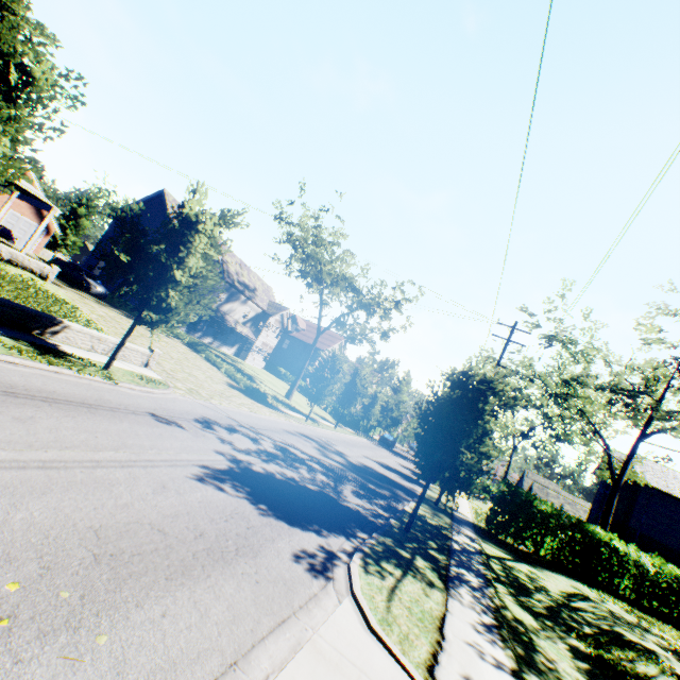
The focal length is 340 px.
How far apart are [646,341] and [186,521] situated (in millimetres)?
19974

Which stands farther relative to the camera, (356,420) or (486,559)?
(356,420)

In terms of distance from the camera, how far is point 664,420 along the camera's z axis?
16688 millimetres

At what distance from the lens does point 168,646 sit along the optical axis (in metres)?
3.33

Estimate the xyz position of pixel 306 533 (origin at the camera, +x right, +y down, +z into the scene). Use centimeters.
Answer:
(-73, 423, 742)

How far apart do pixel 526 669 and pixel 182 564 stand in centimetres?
693

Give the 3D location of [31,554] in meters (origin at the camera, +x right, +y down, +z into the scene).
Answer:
(-3.22, 2.24, 3.55)

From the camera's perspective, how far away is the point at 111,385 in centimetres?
1068

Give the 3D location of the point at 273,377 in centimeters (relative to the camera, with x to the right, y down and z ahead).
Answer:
(-893, 507, 4572)

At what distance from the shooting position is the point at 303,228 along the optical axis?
3606cm

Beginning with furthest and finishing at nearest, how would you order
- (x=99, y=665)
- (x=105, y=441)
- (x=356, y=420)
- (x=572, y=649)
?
1. (x=356, y=420)
2. (x=572, y=649)
3. (x=105, y=441)
4. (x=99, y=665)

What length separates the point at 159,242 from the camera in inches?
436

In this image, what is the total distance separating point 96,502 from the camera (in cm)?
487

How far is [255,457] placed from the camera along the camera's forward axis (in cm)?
1096

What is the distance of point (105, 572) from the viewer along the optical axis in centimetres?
380

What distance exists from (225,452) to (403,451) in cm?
5291

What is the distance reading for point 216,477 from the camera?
7.85 meters

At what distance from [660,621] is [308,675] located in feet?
66.8

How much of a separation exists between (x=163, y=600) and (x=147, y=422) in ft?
20.3

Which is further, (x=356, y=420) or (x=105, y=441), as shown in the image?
(x=356, y=420)

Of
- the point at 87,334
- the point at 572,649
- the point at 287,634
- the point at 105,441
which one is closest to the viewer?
the point at 287,634

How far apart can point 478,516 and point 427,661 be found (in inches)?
909
